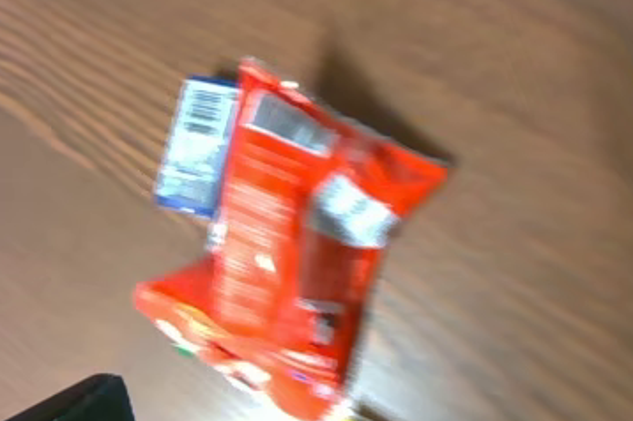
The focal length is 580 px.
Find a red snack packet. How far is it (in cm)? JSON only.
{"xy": [259, 308], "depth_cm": 27.4}
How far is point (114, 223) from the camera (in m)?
0.353
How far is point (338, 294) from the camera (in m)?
0.295
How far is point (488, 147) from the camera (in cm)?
30.8
